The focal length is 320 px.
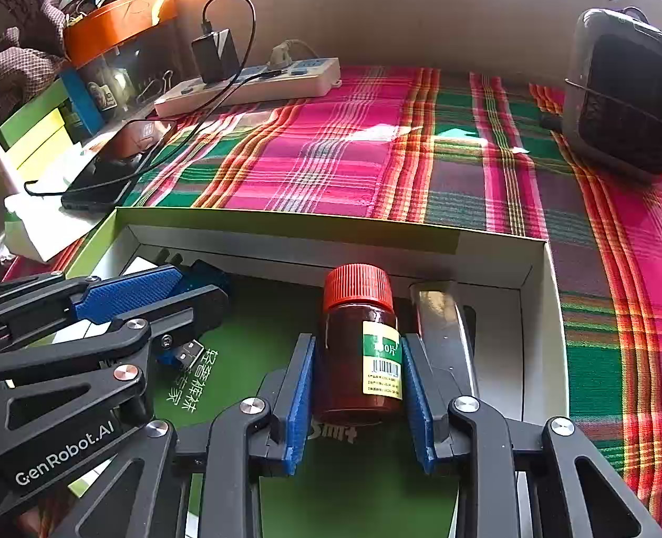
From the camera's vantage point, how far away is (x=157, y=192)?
234 mm

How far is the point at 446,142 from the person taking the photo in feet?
0.718

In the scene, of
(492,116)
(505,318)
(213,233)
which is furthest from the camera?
(492,116)

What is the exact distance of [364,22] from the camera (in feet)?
1.153

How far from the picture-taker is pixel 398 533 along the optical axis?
0.084 m

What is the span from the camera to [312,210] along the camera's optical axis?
19.3cm

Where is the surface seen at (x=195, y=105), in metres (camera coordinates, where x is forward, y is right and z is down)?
(0.348, -0.177, -0.205)

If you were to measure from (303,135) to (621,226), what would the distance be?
255 mm

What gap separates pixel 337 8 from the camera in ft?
1.143

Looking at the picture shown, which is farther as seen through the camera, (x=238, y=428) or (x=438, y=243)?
(x=438, y=243)

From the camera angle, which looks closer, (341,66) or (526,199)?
(526,199)

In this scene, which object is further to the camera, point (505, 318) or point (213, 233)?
point (213, 233)

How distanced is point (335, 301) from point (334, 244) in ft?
0.121

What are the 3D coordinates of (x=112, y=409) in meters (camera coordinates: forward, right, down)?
(0.070, -0.063, 0.040)

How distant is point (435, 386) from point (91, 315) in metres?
0.138

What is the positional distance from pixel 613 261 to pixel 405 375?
15.1 centimetres

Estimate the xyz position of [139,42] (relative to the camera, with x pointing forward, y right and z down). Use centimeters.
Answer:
(37.9, -33.9, -38.1)

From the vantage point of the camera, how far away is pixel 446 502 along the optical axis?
0.088 metres

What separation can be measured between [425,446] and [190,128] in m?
0.374

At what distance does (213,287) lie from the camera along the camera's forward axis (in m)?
0.131

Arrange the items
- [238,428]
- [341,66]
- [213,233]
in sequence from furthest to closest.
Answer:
[341,66] → [213,233] → [238,428]

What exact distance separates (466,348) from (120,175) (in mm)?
316

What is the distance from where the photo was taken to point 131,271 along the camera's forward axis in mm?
156
